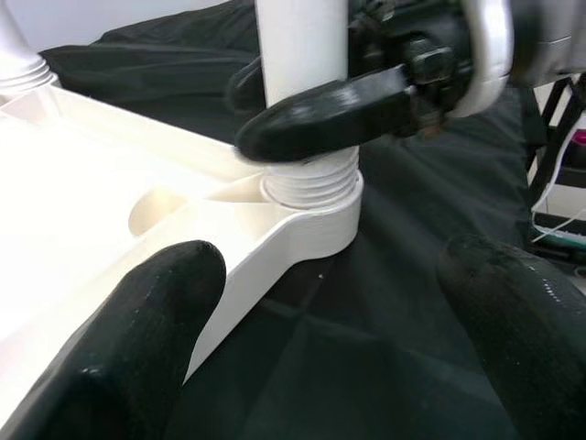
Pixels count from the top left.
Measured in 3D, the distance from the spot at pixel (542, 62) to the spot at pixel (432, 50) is 4.5 cm.
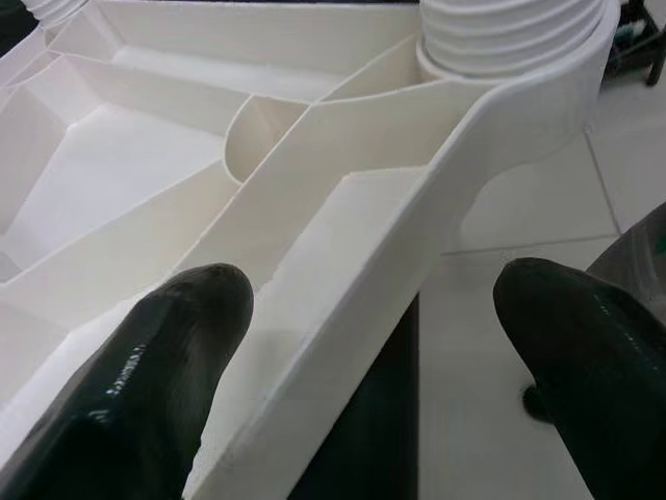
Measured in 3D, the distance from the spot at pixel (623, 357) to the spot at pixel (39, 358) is 19.4 cm.
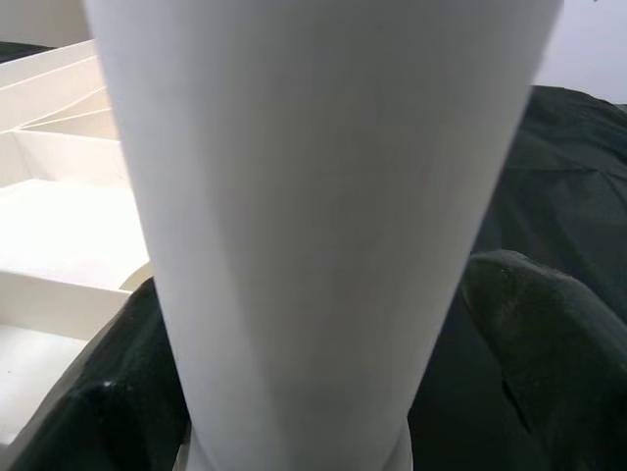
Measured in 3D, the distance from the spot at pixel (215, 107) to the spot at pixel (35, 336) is 19.3 cm.
